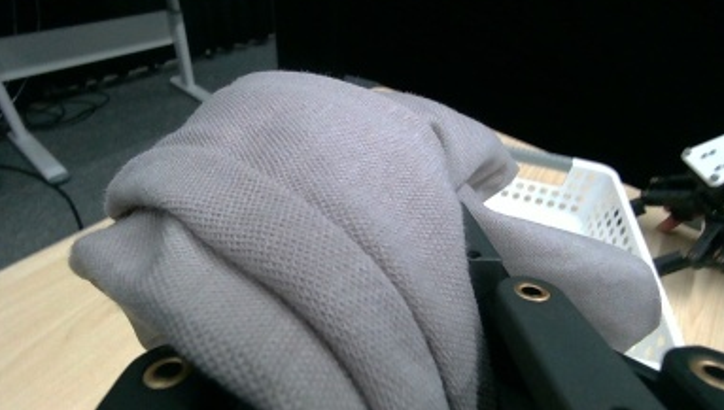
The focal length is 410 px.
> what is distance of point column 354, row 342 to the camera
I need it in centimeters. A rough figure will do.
6 centimeters
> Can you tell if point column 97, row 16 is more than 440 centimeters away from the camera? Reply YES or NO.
NO
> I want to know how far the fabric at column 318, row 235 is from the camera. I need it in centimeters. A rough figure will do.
6 centimeters
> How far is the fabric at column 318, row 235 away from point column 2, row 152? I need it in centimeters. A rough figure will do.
217 centimeters
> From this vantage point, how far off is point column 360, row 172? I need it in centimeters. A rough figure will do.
7 centimeters
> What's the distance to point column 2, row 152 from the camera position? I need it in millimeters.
1647 millimeters
